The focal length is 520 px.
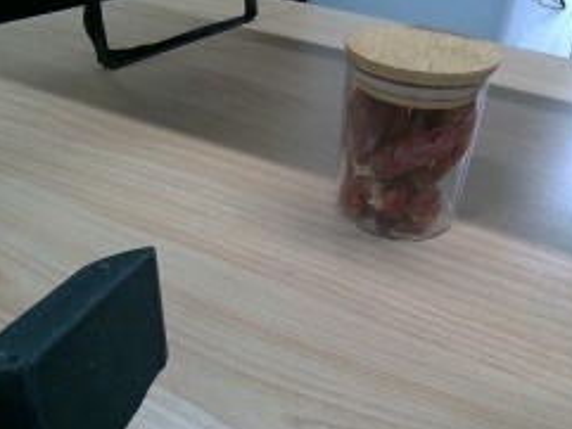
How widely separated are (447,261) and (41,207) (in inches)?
7.90

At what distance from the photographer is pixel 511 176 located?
308 millimetres

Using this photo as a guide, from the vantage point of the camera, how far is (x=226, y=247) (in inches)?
9.63

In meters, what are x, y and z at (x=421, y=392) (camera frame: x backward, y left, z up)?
(-0.178, -0.049, -0.064)

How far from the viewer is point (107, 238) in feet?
0.819

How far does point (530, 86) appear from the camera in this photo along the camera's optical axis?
0.438 metres

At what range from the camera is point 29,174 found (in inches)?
11.56

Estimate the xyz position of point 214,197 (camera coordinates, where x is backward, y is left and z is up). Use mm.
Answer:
(-278, 36, 8)

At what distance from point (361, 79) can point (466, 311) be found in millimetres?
109

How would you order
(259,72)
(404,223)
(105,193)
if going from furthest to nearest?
(259,72) > (105,193) > (404,223)

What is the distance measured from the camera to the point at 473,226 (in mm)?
263

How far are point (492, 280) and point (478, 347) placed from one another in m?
0.044

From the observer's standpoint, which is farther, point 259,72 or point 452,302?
point 259,72

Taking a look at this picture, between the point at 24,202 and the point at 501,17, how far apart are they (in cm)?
188.5

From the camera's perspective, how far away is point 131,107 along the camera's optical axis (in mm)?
366

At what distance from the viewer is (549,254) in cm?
24.4

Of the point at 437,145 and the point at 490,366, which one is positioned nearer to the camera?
the point at 490,366

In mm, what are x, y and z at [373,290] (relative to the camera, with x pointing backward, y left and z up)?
(-222, -39, -33)

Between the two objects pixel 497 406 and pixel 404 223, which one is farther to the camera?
pixel 404 223

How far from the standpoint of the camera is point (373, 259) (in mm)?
240

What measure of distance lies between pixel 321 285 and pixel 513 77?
33.7 centimetres

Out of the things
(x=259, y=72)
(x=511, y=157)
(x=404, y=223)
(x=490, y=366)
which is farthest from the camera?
(x=259, y=72)

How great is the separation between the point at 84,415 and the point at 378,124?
18.3 cm
